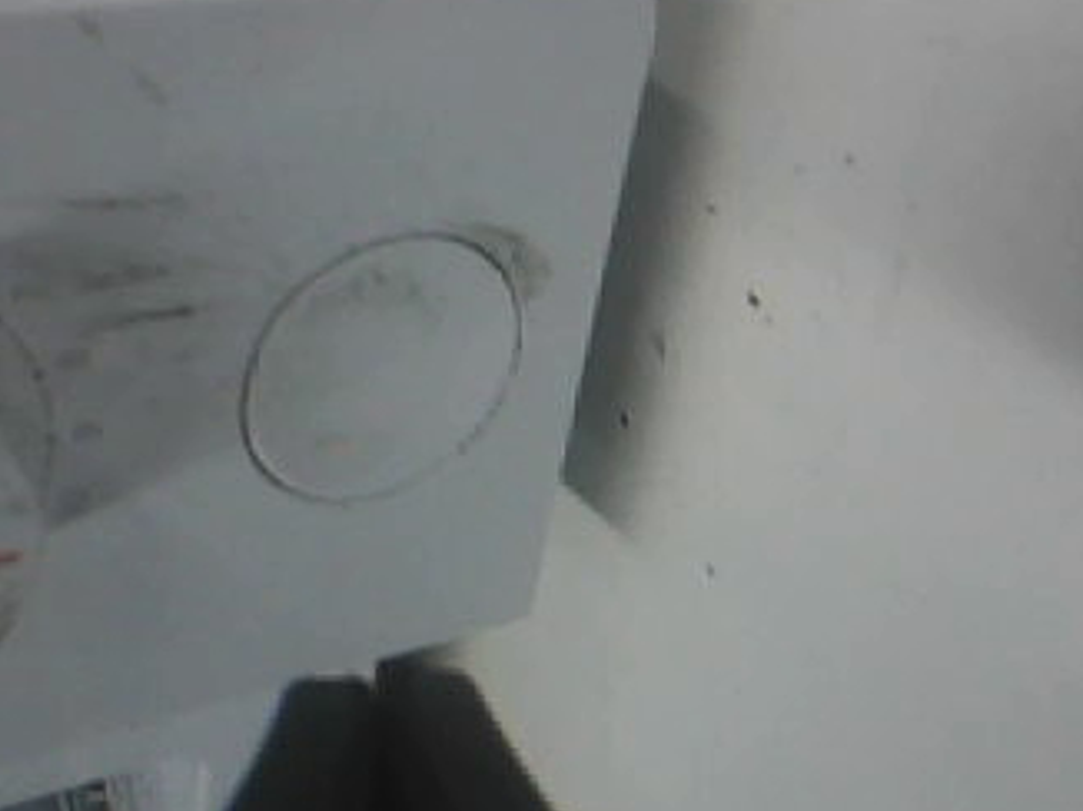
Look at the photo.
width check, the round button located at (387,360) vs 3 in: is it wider no
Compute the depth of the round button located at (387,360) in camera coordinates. 18.5 cm, roughly.
